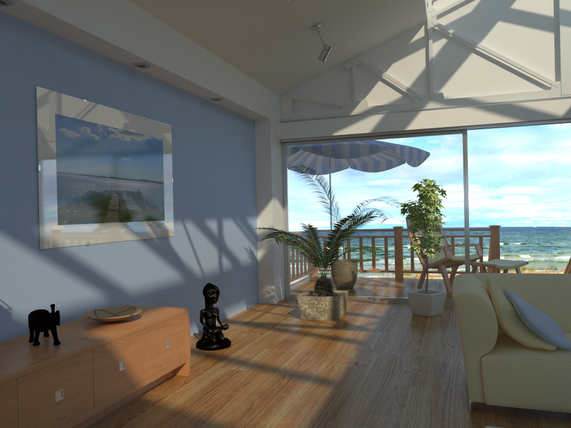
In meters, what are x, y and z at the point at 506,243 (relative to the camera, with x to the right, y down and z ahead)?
(5.12, 0.69, 11.45)

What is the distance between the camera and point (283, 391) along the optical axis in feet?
9.88

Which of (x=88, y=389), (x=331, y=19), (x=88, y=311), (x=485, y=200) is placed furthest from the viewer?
(x=485, y=200)

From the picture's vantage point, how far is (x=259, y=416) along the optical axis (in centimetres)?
265

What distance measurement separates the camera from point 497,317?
262 centimetres

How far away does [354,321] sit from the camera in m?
4.87

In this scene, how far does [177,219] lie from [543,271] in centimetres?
977

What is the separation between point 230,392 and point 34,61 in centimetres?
226

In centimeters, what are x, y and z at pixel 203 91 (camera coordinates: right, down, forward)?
(-74, -111, 446)

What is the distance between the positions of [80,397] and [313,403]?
124cm

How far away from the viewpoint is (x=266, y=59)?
5057mm

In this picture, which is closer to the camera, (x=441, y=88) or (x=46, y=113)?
(x=46, y=113)

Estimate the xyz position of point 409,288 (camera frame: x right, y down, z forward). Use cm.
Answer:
(145, 87, 579)

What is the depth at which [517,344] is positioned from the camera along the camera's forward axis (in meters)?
2.67

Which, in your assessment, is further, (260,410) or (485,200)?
(485,200)

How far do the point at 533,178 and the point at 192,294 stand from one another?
950 centimetres

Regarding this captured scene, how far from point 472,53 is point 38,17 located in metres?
4.48

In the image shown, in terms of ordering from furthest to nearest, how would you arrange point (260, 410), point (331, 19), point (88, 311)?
point (331, 19) > point (88, 311) > point (260, 410)

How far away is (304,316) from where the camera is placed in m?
4.99

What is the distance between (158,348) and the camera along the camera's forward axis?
3011 mm

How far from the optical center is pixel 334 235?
485 cm

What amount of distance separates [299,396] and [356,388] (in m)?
0.36

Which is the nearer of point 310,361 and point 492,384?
point 492,384
